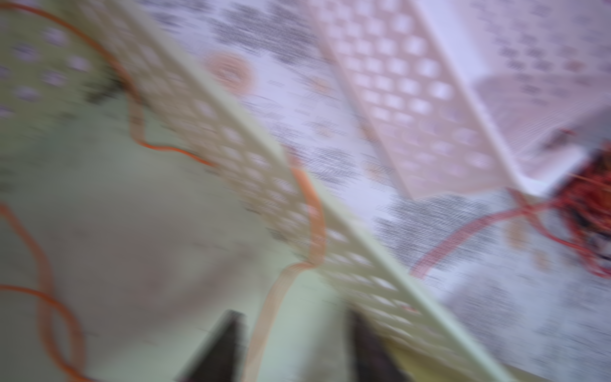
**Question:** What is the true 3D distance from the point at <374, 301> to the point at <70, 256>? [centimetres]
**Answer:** 17.3

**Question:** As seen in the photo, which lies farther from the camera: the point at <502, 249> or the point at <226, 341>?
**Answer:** point at <502, 249>

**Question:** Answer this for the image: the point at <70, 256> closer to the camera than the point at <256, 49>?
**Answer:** yes

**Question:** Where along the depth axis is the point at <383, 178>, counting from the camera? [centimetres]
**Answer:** 19.0

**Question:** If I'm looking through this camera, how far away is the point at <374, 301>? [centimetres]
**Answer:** 11.5

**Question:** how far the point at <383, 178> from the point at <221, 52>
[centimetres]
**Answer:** 16.8

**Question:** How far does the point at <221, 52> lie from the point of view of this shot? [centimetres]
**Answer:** 17.2

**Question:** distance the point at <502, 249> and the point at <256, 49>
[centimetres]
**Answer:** 29.0

